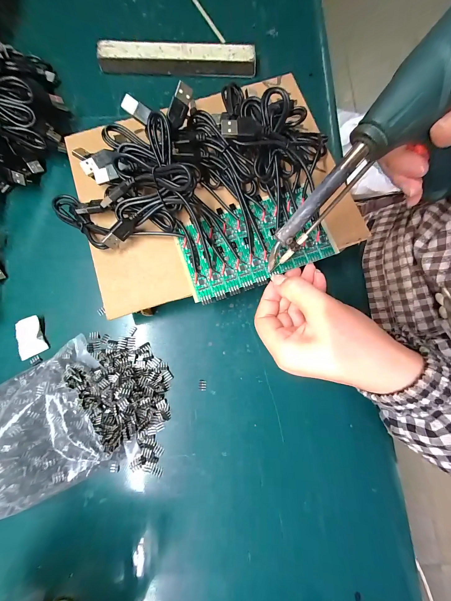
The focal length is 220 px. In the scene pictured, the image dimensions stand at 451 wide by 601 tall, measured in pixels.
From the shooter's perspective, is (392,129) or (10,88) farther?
(10,88)

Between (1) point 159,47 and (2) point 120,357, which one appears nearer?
(2) point 120,357

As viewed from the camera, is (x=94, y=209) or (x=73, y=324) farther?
(x=73, y=324)

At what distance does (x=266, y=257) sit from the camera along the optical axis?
0.21 m

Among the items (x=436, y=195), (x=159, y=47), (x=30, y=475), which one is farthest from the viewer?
(x=159, y=47)

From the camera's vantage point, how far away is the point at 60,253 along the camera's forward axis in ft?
0.84

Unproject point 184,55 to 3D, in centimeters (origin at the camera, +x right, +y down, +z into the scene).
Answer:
(-5.1, -30.8, 28.1)

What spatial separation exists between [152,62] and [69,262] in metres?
0.27

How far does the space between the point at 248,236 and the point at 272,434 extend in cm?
19.0

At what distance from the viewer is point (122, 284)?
8.23 inches

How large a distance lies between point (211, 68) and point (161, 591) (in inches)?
22.12

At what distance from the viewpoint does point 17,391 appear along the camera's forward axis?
0.20 m

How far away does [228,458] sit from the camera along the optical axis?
8.36 inches

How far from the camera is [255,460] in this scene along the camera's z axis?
212 mm

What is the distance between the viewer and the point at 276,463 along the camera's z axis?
0.21 meters

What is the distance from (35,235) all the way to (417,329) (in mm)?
454

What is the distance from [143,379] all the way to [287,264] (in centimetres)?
17.7

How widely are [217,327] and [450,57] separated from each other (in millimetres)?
240

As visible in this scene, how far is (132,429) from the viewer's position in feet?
0.69

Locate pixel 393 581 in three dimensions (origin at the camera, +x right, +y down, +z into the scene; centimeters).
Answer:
(13.8, 23.1, 18.4)

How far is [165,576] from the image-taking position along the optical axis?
0.20 metres

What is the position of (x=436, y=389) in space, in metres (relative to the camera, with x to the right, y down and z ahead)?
(0.132, 0.056, 0.140)

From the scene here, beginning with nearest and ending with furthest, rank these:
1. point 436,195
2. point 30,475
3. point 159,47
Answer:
1. point 30,475
2. point 436,195
3. point 159,47
